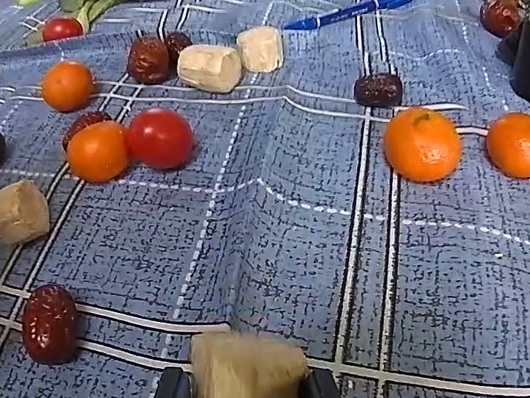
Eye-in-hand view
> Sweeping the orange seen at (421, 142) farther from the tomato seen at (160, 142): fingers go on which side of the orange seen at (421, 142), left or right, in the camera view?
left
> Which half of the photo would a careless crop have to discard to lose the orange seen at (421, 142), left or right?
right
